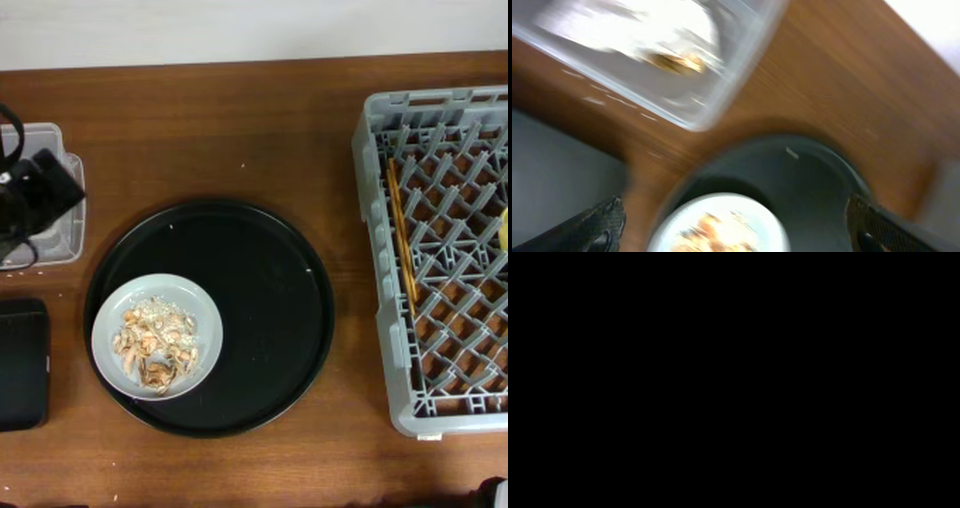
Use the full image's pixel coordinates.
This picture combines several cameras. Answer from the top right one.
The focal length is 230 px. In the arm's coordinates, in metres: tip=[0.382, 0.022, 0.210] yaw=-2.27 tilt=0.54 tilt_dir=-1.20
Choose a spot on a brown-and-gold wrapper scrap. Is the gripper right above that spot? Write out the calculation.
Brown-and-gold wrapper scrap: at (676, 64)
Spot straight below the gripper: (690, 152)
Error right in the picture ≈ -0.021 m
Error up in the picture ≈ 0.109 m
Picture right, in the arm's axes = (cos(yaw), sin(yaw)) = (cos(-2.27), sin(-2.27)) = (-0.644, -0.765)
Picture up, in the arm's axes = (-sin(yaw), cos(yaw)) = (0.765, -0.644)
Move = error right · picture right + error up · picture up = -0.021 · (-0.644, -0.765) + 0.109 · (0.765, -0.644) = (0.097, -0.054) m
Target = tip + move = (0.382, 0.022) + (0.097, -0.054) = (0.479, -0.032) m
Length of the move = √(0.097² + (-0.054)²) = 0.111 m
Lined up (within 0.02 m)? 0.111 ≥ 0.02, so no
